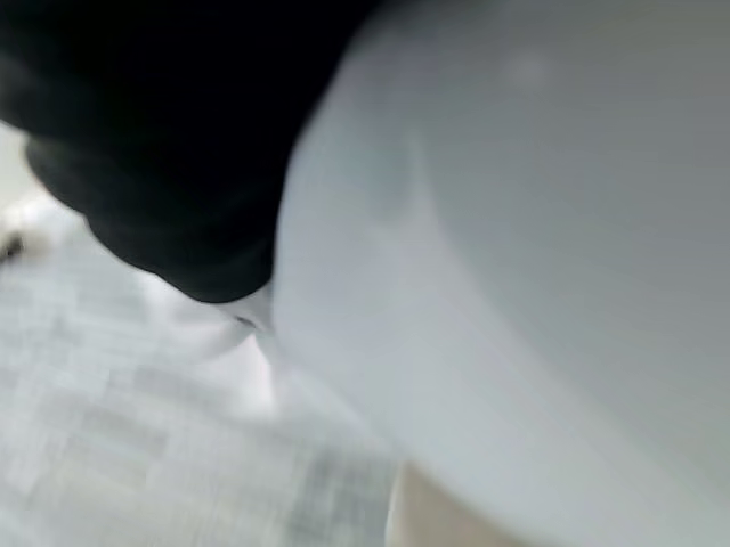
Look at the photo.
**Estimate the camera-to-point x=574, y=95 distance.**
Roughly 7.0 cm.

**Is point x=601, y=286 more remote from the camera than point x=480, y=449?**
no

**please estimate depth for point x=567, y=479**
9.5 cm or so.

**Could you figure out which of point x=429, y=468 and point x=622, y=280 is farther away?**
It's point x=429, y=468.

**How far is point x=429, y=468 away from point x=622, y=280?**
Close to 7.7 cm.

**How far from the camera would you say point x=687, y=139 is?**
Its depth is about 6.5 cm.

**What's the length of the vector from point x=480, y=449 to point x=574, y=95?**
Roughly 9.1 cm in a straight line.

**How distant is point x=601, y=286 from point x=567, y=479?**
Around 5.4 cm, point to point.

